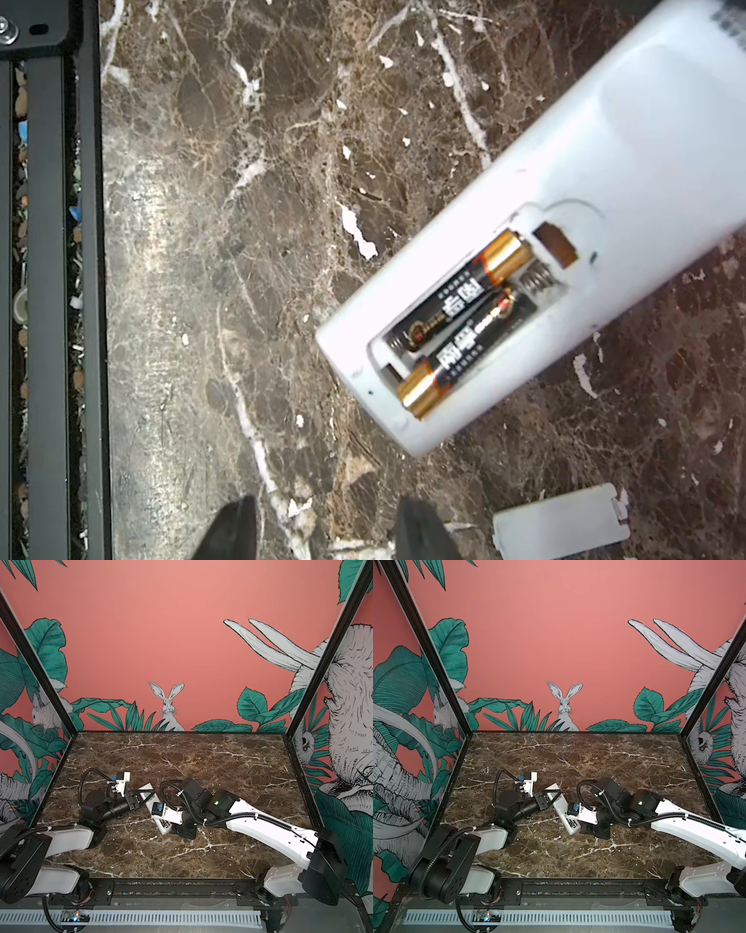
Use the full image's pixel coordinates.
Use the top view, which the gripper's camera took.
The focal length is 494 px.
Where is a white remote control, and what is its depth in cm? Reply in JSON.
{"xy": [636, 190], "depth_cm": 11.6}
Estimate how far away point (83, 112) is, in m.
0.279
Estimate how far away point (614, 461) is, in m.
0.248
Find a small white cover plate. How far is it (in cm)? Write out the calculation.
Position in the image: (560, 527)
Endpoints: (495, 544), (627, 510)
Apparent span = sqrt((627 - 495)**2 + (544 - 510)**2) = 136 px
True span ~ 6.7 cm
Distance = focal length * true span / apparent span = 494 * 6.7 / 136 = 24.3 cm
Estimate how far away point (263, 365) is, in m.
0.257
